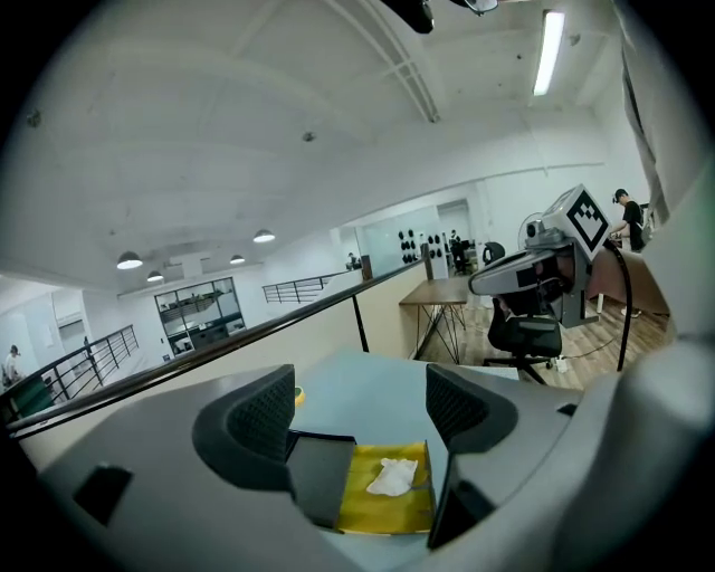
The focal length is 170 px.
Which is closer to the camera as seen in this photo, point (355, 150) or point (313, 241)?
point (355, 150)

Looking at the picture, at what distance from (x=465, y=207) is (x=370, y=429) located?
5.702 metres

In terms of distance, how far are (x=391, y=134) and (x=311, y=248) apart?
3.674 meters

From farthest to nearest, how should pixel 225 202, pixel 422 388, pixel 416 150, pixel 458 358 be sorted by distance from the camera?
pixel 225 202, pixel 416 150, pixel 458 358, pixel 422 388

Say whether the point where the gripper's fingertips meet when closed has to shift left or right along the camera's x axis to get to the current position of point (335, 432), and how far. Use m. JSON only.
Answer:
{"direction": "left", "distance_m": 0.077}

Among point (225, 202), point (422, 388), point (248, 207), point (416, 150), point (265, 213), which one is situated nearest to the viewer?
point (422, 388)

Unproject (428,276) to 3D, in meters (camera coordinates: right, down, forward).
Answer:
(1.227, -0.119, 2.895)

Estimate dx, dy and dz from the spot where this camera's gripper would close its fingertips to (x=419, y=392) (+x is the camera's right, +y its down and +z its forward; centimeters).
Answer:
(18.8, 30.8, 37.1)

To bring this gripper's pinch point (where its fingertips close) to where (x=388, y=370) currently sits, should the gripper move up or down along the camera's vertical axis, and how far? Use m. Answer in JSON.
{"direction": "down", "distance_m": 0.303}

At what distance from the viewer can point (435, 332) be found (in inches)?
90.47

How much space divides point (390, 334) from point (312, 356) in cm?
81.4

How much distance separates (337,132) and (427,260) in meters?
2.980

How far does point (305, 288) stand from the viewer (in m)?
5.556

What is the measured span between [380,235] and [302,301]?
352.2cm

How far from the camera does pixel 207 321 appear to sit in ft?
17.109

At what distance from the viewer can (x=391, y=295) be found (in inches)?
58.56

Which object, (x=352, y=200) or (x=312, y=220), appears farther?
(x=312, y=220)

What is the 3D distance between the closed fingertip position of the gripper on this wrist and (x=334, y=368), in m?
0.712

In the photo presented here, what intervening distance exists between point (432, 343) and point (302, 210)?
14.773ft

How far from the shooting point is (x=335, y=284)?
3.118 metres

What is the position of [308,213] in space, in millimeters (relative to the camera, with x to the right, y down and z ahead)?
(-1381, -1875, 4260)

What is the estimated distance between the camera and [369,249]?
5.873 metres

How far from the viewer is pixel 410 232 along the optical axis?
16.139 ft

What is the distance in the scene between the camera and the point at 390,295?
4.842 ft

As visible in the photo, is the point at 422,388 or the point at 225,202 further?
the point at 225,202

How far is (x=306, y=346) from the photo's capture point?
0.752 m

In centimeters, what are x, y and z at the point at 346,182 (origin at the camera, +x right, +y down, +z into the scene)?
(-29.2, -224.0, 341.5)
